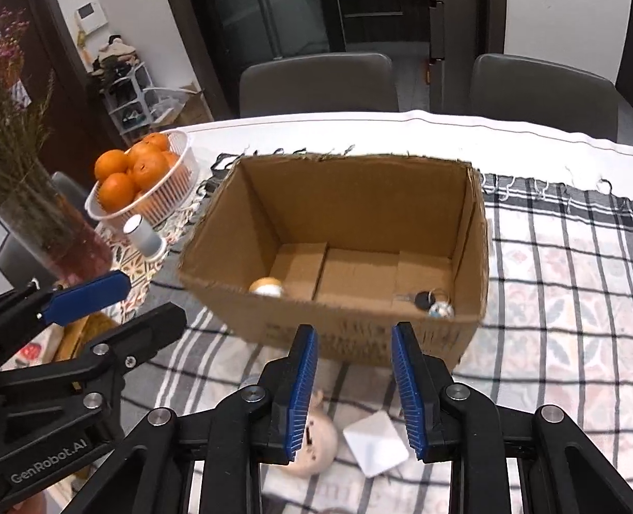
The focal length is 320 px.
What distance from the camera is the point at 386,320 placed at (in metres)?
0.186

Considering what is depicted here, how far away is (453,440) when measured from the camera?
6.1cm

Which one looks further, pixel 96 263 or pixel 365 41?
pixel 365 41

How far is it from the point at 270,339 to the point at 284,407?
0.239 m

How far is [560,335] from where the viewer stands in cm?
26.8

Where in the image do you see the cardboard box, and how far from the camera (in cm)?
(343, 257), 39.0 cm

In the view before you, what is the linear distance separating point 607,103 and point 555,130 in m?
0.190

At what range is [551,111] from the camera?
485mm

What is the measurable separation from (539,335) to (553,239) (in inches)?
5.80

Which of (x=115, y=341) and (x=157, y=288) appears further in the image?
(x=157, y=288)

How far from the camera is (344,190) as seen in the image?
31.0 cm

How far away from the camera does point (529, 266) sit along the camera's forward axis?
12.89 inches

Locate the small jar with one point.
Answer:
(268, 287)

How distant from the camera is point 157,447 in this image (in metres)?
0.058

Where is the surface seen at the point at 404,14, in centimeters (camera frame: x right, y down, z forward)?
(77.8, -237.7, 235.2)

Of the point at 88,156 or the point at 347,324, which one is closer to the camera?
the point at 347,324

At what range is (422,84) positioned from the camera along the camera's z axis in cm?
207.8

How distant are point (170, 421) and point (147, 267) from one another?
18.90 inches

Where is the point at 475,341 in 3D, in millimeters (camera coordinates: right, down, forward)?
(166, 91, 297)
